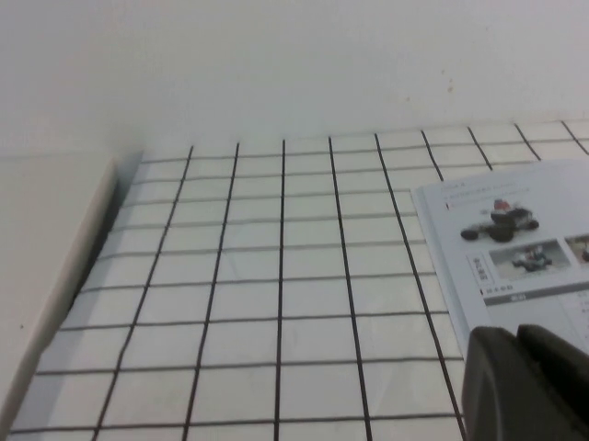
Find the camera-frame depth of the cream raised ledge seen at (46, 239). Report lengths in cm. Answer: 46.4cm.
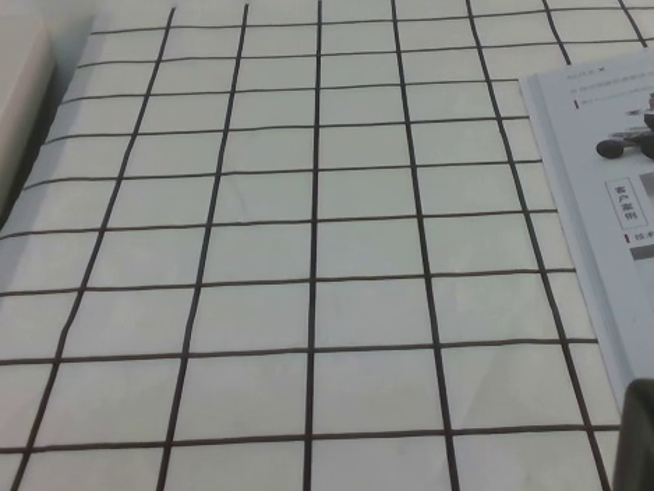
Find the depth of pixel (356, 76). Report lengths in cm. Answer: 48.7cm.
